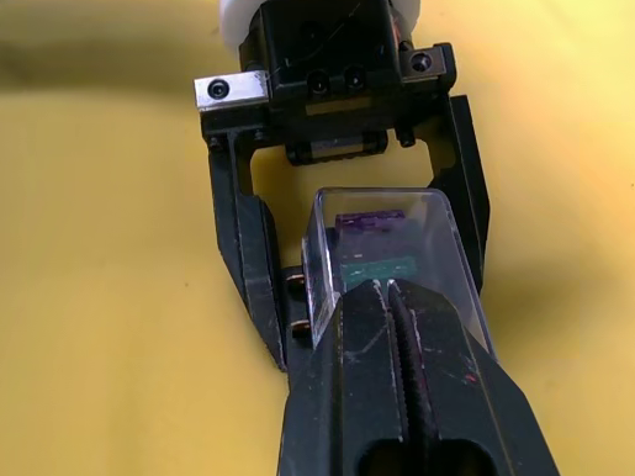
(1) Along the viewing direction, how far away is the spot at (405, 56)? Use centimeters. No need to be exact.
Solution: 14
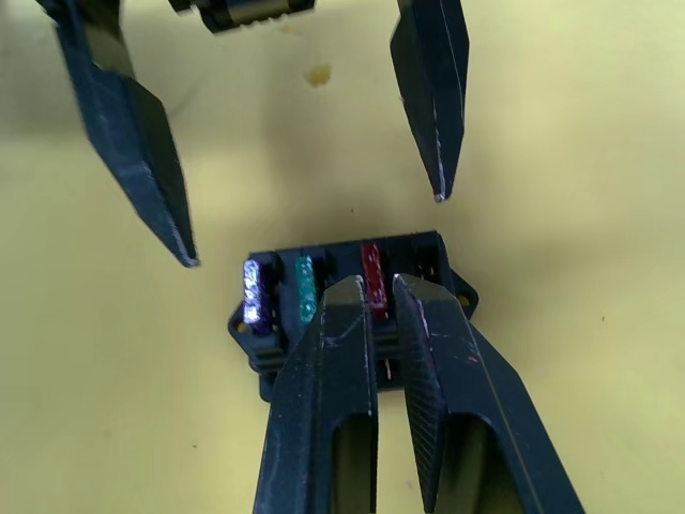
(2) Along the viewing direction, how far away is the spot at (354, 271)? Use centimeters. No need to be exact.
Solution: 13
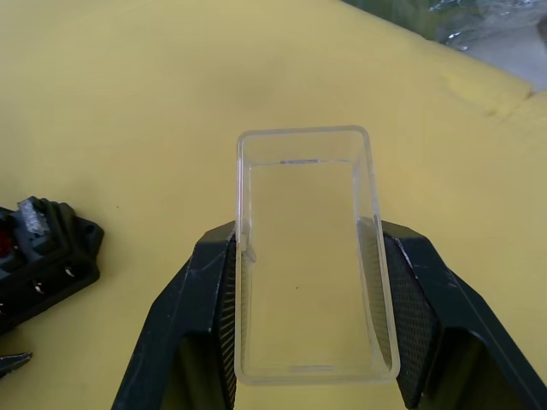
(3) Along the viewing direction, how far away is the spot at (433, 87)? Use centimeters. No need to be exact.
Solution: 23
